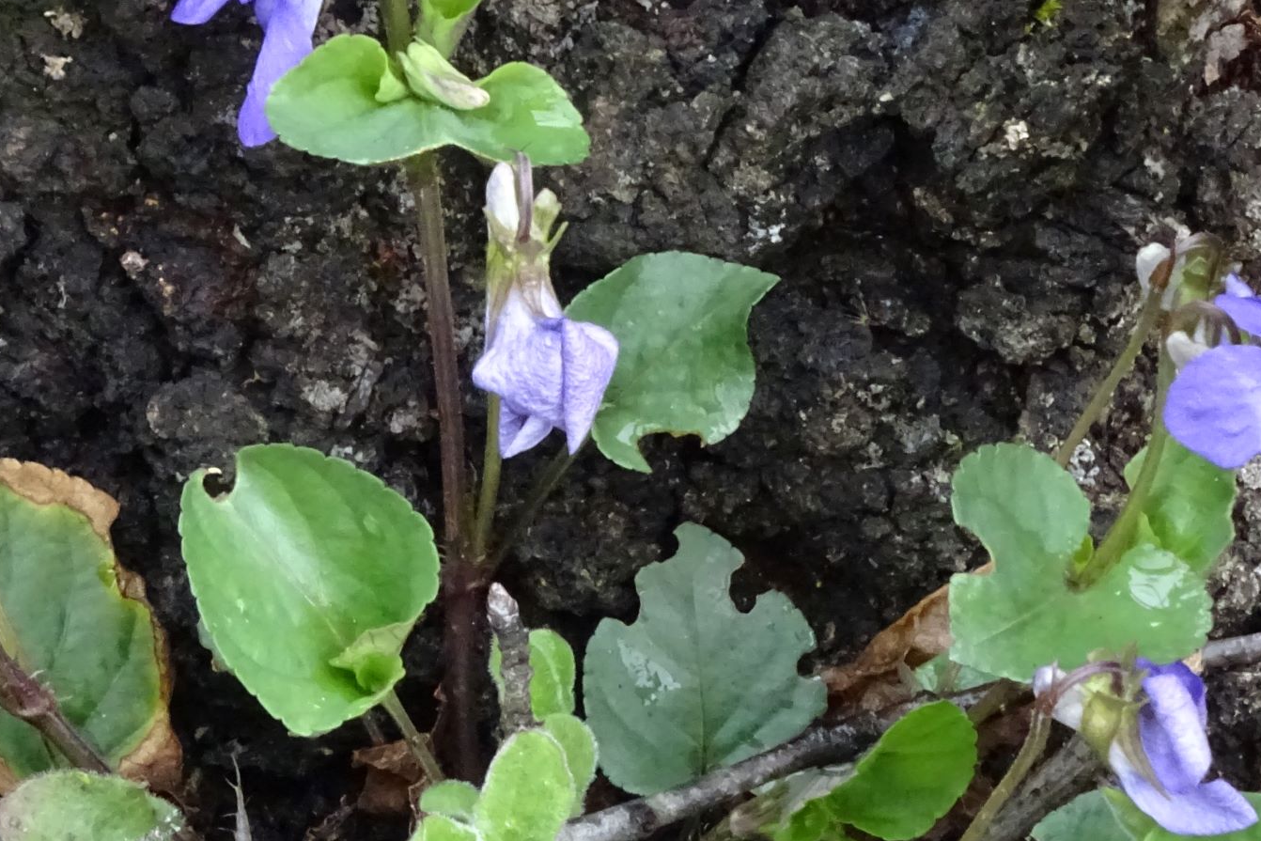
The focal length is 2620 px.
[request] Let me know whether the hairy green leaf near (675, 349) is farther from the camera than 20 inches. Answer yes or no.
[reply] No
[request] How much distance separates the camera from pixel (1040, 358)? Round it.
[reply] 9 inches
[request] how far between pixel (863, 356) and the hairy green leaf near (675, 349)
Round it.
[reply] 1 inch
